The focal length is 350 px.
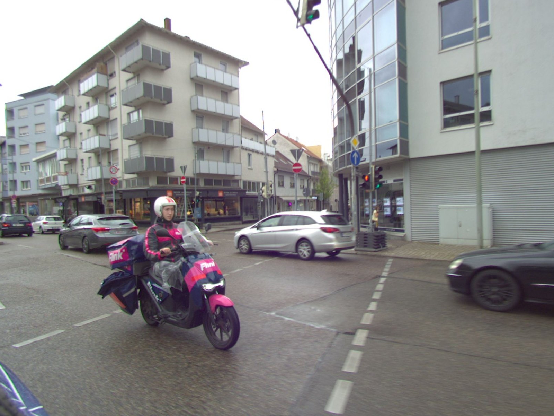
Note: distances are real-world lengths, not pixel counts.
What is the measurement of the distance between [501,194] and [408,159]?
11.7 ft

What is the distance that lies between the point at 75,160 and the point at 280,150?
29.3m

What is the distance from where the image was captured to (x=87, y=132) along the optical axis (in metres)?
36.7

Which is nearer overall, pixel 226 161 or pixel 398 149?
pixel 398 149

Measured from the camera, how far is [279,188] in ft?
145

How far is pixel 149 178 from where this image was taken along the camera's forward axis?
93.7 feet

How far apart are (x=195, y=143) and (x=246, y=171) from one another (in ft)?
23.6

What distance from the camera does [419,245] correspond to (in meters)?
13.5

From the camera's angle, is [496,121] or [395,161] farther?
[395,161]

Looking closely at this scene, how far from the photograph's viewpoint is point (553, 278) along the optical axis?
4.66m

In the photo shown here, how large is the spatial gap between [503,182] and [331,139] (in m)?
11.6

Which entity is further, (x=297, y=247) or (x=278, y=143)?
(x=278, y=143)

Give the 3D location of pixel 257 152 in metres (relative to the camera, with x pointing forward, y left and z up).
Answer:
(38.80, 2.20, 6.04)

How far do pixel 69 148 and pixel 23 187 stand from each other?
22.2m

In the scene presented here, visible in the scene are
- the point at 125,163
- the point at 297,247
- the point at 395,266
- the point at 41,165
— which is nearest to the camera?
the point at 395,266

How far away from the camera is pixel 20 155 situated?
55.4m

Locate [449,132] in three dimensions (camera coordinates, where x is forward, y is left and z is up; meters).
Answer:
(13.20, -6.66, 2.82)

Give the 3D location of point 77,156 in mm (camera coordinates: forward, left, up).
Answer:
(38665, 22120, 5529)

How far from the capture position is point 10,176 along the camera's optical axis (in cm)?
5619

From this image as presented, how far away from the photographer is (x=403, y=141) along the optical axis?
567 inches

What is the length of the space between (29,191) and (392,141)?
59.5m

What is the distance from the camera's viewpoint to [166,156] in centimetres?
2927

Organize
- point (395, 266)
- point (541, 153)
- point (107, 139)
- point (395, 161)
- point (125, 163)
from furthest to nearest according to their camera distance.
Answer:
point (107, 139) → point (125, 163) → point (395, 161) → point (541, 153) → point (395, 266)
